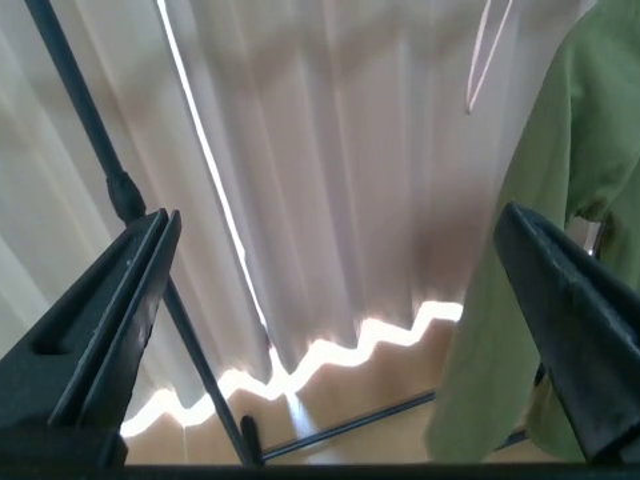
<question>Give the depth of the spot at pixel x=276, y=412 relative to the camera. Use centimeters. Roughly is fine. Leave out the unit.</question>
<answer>116</answer>
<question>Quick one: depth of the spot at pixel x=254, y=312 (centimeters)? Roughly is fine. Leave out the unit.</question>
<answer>105</answer>
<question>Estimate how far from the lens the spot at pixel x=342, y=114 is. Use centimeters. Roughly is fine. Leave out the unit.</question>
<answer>82</answer>
